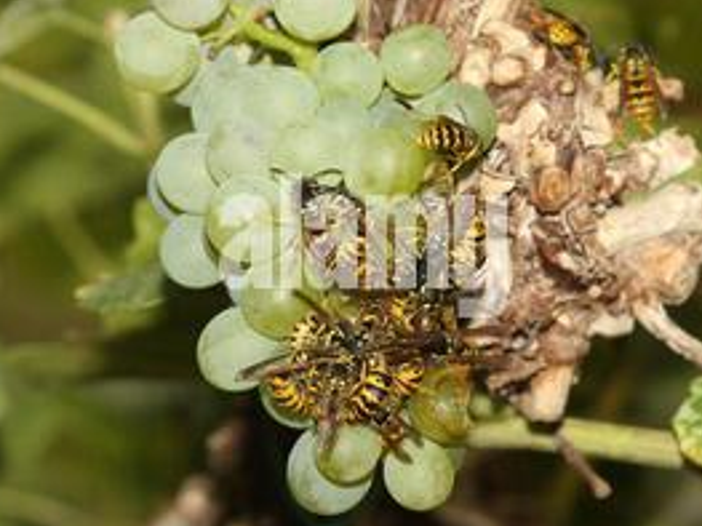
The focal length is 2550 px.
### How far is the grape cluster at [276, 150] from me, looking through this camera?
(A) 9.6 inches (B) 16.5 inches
B

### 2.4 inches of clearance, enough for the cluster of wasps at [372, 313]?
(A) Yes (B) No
A

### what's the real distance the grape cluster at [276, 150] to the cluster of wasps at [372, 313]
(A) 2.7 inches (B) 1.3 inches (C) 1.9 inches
B

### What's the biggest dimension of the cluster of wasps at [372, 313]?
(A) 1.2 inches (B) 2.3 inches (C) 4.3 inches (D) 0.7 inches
B

